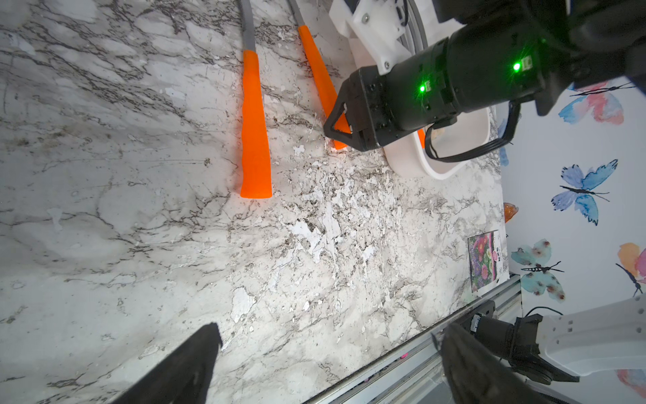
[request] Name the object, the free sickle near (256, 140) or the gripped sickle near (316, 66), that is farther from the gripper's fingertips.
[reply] the gripped sickle
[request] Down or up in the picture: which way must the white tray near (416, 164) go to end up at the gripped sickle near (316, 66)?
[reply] up
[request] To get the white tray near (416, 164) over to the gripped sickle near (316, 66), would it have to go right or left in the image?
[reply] left
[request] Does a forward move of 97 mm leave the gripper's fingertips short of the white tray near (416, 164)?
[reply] yes
